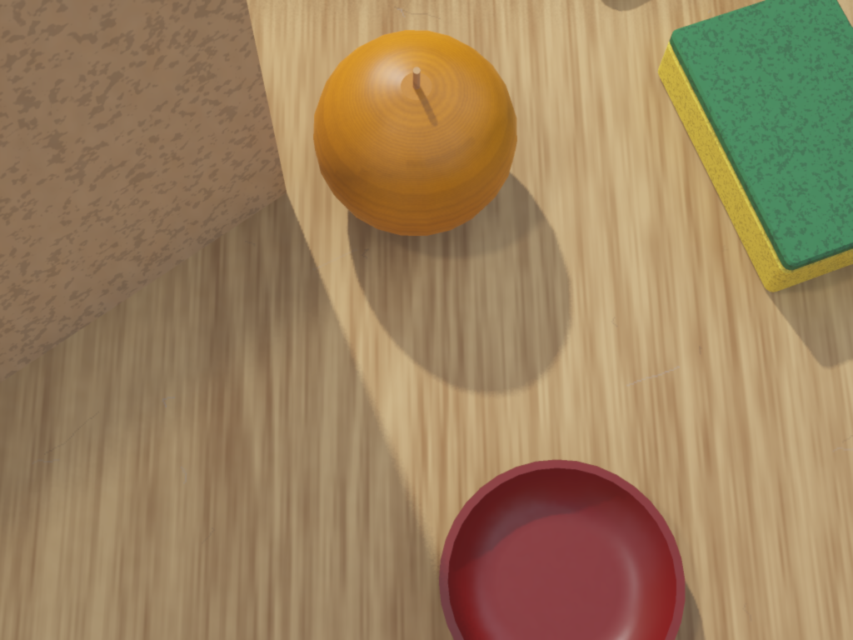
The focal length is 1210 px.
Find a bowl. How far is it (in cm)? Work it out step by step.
Pixel: (561, 559)
Edges: (443, 549), (678, 549)
Apparent size = 678 - 443 = 235 px
True size: about 8.0 cm
Distance = focal length * true size / apparent size = 1210 * 8.0 / 235 = 41.2 cm
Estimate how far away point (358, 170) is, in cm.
41.5
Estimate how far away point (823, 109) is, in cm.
45.4
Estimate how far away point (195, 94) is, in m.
0.371
